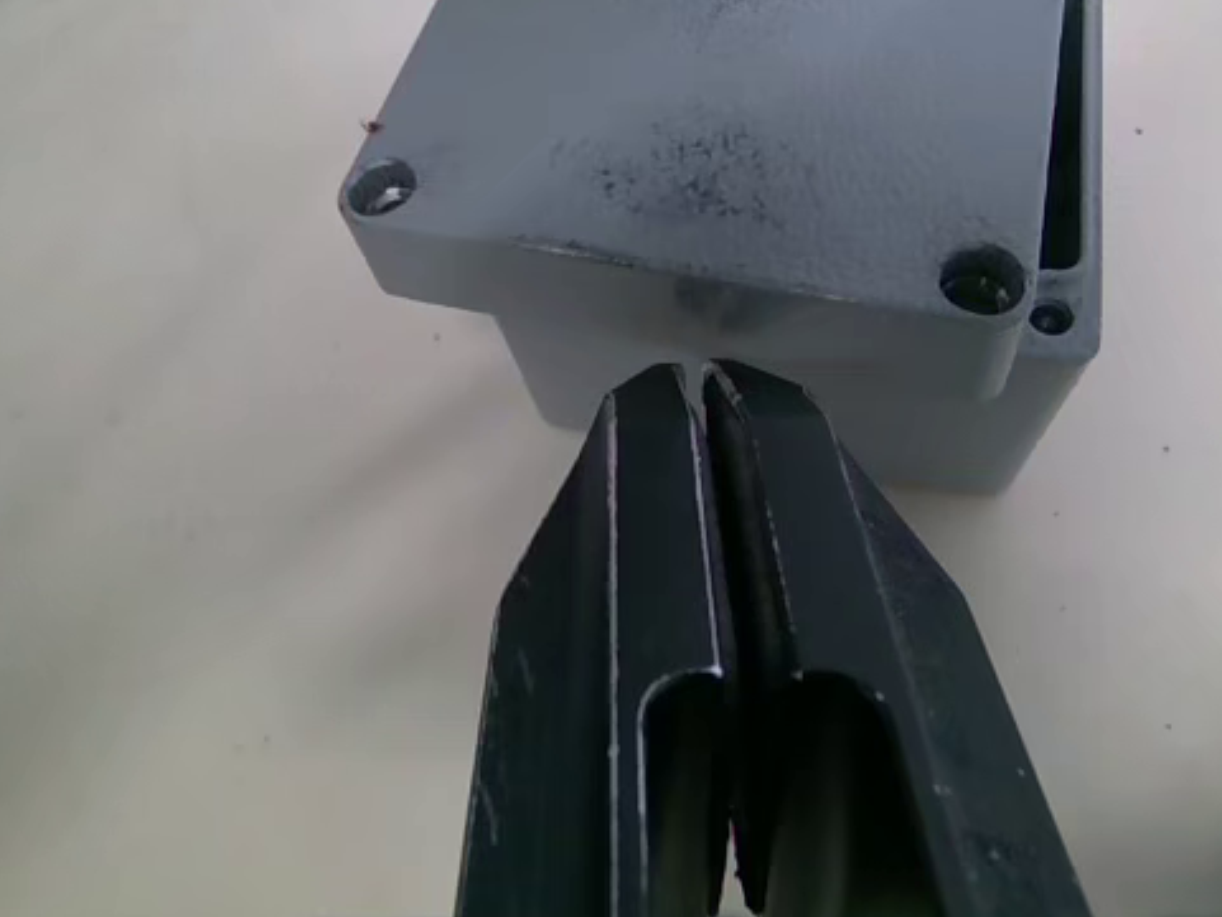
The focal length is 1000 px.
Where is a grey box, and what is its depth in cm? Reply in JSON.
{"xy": [745, 95], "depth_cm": 10.6}
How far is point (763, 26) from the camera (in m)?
0.111
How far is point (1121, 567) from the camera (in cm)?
13.3
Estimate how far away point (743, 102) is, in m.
0.106
